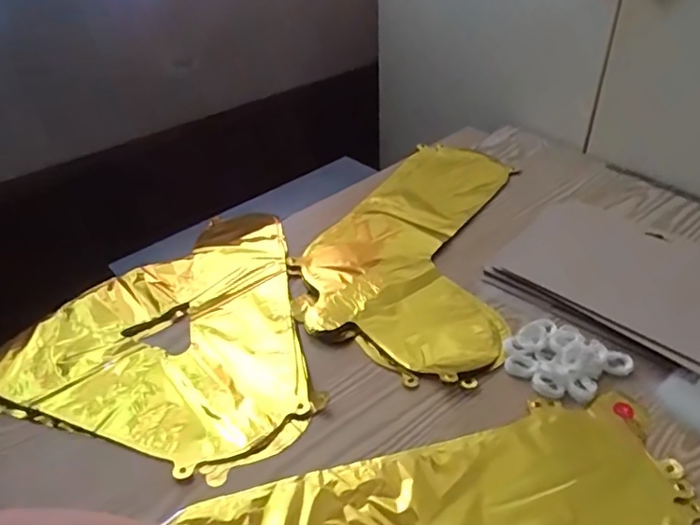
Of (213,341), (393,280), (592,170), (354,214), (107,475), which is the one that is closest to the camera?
(107,475)

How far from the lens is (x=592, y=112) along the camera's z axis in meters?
0.798

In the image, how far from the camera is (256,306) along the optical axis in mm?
579

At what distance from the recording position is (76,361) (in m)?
0.522

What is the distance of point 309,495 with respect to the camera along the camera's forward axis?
1.342ft

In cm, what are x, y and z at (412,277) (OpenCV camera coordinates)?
(6.7, 1.7, 60.5)

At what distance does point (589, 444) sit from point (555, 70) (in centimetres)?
91.6

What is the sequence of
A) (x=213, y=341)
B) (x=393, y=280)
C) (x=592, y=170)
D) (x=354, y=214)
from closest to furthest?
1. (x=213, y=341)
2. (x=393, y=280)
3. (x=354, y=214)
4. (x=592, y=170)

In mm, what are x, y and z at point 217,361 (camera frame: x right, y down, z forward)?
(-126, 93, 518)

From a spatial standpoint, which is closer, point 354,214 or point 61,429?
point 61,429

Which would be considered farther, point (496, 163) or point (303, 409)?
point (496, 163)

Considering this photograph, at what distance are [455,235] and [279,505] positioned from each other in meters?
0.382

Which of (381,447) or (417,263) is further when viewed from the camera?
(417,263)

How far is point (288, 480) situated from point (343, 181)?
0.503 m

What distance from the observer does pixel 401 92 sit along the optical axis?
1.187m

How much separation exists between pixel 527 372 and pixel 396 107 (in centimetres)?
82.1

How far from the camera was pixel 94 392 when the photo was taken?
491 millimetres

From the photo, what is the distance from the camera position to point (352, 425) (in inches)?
18.17

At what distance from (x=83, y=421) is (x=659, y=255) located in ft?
1.968

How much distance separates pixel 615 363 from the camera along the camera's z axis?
1.648ft

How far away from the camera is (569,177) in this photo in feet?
2.518

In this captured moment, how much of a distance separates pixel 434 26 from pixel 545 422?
0.890 m

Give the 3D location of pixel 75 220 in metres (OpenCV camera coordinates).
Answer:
(-0.484, -0.073, 0.949)
